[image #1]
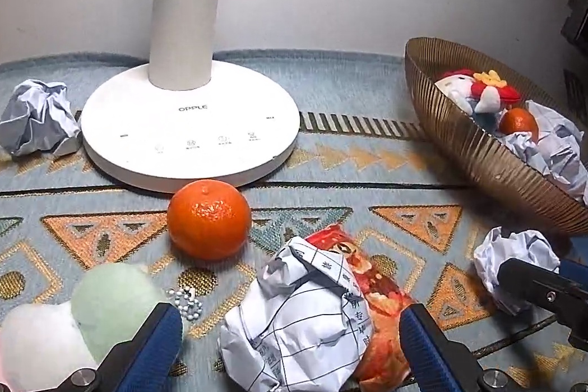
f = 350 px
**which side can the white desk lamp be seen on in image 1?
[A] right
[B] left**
[B] left

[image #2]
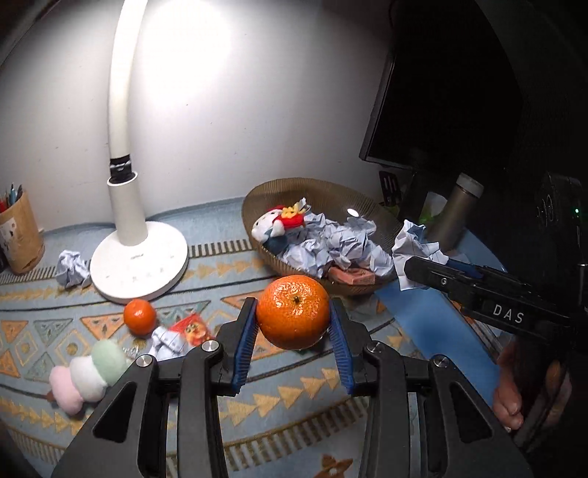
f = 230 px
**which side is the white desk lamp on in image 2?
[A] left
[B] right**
[A] left

